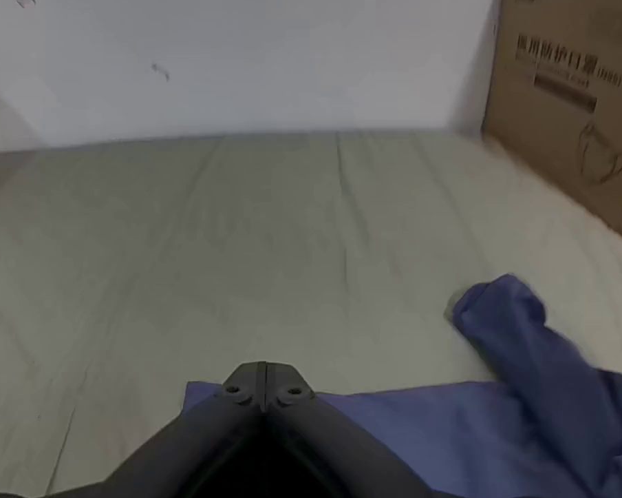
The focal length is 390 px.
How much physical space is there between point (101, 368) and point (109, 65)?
0.752 metres

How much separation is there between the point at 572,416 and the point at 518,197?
1.761 feet

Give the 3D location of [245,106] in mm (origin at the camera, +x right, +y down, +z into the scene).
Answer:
(-163, -358, 926)

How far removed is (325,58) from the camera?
2.941ft

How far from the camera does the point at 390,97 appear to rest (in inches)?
39.23

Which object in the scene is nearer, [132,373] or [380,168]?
[132,373]

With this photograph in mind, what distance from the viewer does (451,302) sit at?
1.617ft

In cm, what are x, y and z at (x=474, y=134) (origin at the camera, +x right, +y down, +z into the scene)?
(48.5, -31.9, 105.1)

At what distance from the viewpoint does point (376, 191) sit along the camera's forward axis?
2.377ft

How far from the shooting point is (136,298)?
0.459 m

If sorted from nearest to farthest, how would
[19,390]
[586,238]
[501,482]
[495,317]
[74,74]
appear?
[501,482]
[19,390]
[495,317]
[586,238]
[74,74]

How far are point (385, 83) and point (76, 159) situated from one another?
0.814 meters

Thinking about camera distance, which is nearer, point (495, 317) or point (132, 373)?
point (132, 373)

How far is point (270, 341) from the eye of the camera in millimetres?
429

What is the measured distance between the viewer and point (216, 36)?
805 millimetres

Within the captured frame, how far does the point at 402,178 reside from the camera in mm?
776

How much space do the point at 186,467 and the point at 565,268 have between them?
0.660m

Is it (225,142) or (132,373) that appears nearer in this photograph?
(132,373)

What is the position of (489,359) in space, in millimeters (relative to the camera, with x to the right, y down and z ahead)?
(207, 132, 418)

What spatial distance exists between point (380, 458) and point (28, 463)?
36.9cm

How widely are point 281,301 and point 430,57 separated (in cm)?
83.3

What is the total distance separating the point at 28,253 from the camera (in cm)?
50.2

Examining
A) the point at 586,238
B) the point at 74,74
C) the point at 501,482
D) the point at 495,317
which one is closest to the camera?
the point at 501,482
